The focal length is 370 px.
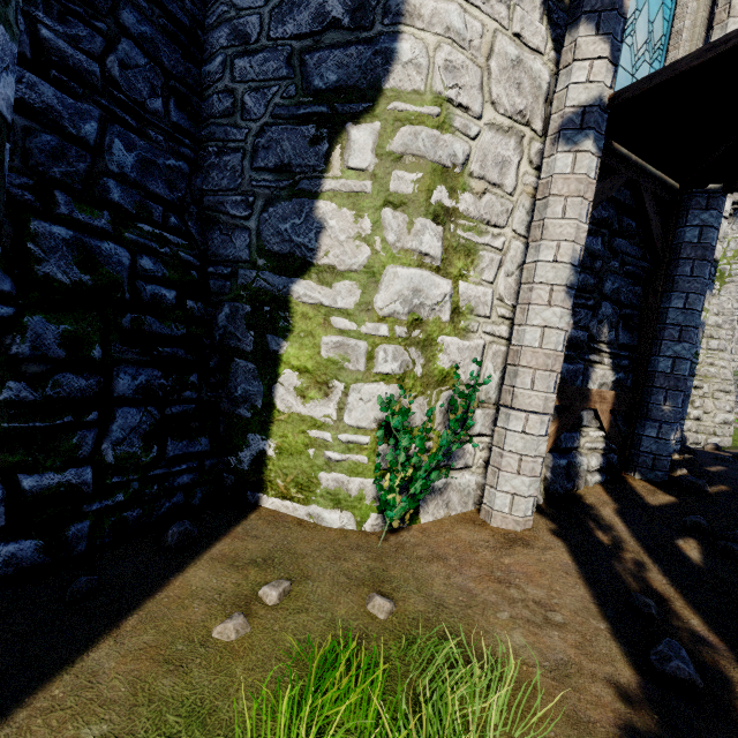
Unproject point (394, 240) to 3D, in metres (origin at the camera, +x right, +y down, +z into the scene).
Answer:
(0.28, -1.36, 3.91)

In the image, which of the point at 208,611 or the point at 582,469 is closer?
the point at 208,611

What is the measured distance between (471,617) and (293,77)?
5.67 meters

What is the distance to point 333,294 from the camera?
4.03m

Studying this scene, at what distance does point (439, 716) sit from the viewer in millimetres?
2145

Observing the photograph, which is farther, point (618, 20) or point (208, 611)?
point (618, 20)

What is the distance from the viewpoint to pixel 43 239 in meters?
3.01

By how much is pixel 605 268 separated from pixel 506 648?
16.4ft

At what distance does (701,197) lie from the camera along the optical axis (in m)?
5.43

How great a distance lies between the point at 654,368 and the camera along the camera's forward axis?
5.68 m

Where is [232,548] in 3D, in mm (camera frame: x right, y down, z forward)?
(-1277, 1675, 3447)

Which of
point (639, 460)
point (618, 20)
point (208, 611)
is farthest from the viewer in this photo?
point (639, 460)

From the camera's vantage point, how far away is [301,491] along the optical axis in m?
4.20

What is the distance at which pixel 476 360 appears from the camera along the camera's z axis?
4.14 m

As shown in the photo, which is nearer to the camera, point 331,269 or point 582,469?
point 331,269

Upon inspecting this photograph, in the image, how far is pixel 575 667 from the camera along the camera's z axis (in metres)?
2.63

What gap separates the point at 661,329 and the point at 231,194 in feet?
21.1

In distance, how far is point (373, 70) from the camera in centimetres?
385

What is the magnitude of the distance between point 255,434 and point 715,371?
1416cm

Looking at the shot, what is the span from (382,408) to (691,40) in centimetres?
721

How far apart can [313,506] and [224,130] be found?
4.56 m

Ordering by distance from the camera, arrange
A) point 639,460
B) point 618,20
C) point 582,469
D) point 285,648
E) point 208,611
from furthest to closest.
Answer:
1. point 639,460
2. point 582,469
3. point 618,20
4. point 208,611
5. point 285,648

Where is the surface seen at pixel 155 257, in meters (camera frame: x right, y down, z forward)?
(-2.28, -1.19, 3.93)
